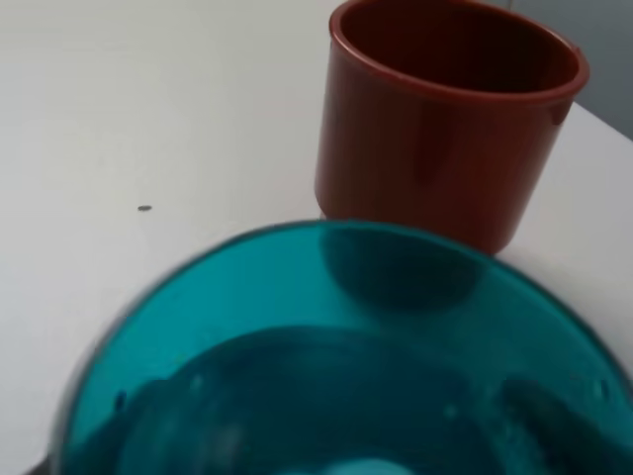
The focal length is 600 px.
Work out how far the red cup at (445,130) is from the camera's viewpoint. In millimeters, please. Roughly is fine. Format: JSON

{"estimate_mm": 167}

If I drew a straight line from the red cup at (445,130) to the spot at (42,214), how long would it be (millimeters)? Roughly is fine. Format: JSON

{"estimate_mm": 158}

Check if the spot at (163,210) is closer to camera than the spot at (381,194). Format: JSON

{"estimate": false}

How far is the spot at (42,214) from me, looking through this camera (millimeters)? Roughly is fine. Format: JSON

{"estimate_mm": 234}

